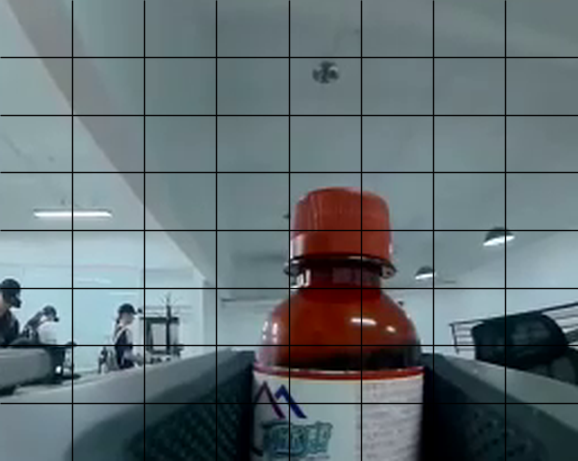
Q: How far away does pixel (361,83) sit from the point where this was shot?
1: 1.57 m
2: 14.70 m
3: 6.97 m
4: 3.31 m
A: 4
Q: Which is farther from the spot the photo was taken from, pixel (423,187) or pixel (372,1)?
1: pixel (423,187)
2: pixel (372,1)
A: 1
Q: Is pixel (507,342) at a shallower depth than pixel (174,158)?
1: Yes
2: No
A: 1
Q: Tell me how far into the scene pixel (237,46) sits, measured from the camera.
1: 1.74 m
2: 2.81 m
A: 2
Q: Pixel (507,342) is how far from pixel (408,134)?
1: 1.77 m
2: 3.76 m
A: 2
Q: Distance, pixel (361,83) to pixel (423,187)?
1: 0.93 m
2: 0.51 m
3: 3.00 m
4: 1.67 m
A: 3
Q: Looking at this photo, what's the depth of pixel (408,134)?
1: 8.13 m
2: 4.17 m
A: 2
